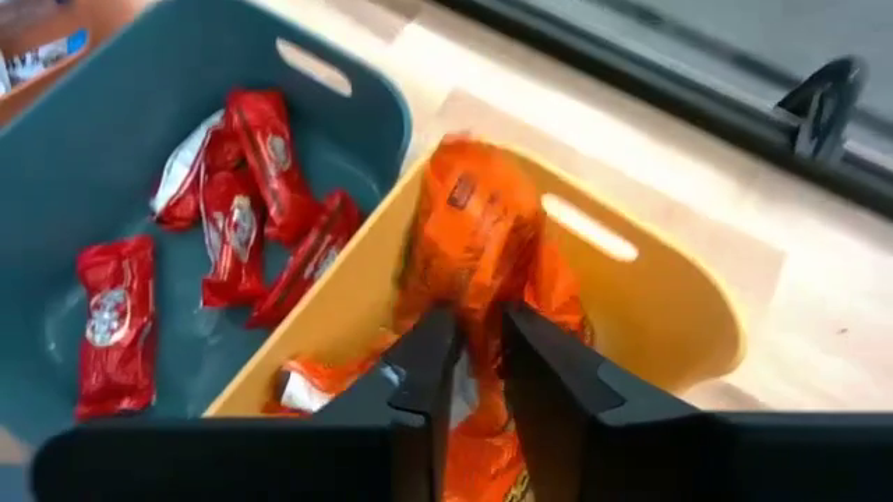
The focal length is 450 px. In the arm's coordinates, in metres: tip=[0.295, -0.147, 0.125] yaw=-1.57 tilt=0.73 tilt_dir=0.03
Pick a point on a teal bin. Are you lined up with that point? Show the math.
Teal bin: pixel (88, 145)
Spot straight below the gripper: (471, 378)
Offset right in the picture: about -0.182 m
Offset up in the picture: about 0.100 m
Picture right, in the arm's axes = (cos(yaw), sin(yaw)) = (cos(-1.57), sin(-1.57)) = (0.001, -1.000)
Picture up, in the arm's axes = (-sin(yaw), cos(yaw)) = (1.000, 0.001)
Move = offset right * picture right + offset up * picture up = -0.182 * (0.001, -1.000) + 0.100 * (1.000, 0.001) = (0.100, 0.182) m
New position = tip + move = (0.295, -0.147) + (0.100, 0.182) = (0.395, 0.035) m
Distance to move = sqrt(0.100^2 + 0.182^2) = 0.208 m
Lined up (within 0.02 m)? 0.208 >= 0.02, so no
